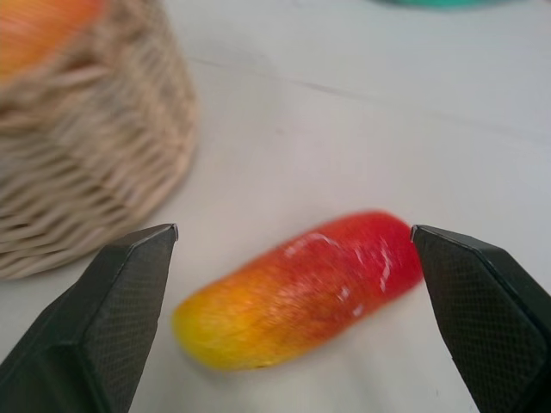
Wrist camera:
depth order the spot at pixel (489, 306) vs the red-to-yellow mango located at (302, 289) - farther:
the red-to-yellow mango located at (302, 289)
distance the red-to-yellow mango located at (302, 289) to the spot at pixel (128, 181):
100 mm
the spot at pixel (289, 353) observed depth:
140 mm
